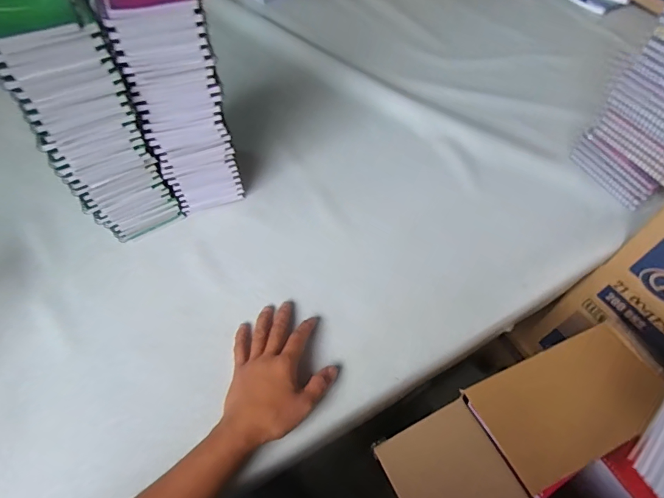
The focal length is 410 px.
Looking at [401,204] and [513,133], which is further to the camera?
[513,133]

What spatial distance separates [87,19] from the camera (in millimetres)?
358

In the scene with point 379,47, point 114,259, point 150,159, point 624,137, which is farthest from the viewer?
point 379,47

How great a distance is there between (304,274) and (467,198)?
0.280 metres

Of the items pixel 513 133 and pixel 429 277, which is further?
pixel 513 133

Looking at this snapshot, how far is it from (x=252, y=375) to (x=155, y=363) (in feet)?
0.420

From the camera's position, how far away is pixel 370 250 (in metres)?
0.574

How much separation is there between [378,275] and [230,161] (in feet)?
0.832

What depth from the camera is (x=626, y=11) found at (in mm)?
974

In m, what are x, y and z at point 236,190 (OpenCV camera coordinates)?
(-0.141, -0.087, 0.596)

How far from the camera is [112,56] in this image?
1.264 ft

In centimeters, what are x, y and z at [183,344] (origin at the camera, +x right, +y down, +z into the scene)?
(-17.6, 11.3, 47.6)

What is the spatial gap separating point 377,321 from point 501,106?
1.770 feet

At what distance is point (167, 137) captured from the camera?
47.9 centimetres

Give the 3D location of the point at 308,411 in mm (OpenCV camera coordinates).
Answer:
(-25, 165, 411)

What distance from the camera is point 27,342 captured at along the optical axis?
0.476 m

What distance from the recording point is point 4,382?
446mm

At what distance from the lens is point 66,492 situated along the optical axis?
0.384 m

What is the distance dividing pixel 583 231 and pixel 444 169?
0.215 metres

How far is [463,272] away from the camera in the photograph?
22.07 inches

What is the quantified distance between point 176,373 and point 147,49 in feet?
1.132

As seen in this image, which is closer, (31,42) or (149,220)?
(31,42)

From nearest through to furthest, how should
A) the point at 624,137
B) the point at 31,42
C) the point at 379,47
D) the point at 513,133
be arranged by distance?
1. the point at 31,42
2. the point at 624,137
3. the point at 513,133
4. the point at 379,47
